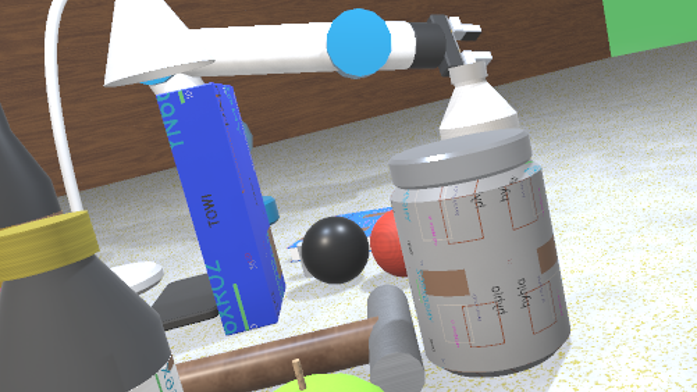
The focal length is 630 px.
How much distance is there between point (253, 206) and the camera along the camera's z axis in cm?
48.9

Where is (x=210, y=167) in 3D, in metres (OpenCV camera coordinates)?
(-0.095, -0.020, 0.449)

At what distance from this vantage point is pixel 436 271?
0.981ft

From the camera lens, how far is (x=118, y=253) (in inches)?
37.92

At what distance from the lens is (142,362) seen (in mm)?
198

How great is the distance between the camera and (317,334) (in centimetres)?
35.2

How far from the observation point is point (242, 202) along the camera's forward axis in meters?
0.453

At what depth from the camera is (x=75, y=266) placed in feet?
0.649

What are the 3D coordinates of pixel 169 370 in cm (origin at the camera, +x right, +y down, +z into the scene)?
(-5.8, 5.7, 20.9)

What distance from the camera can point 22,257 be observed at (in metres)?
0.189
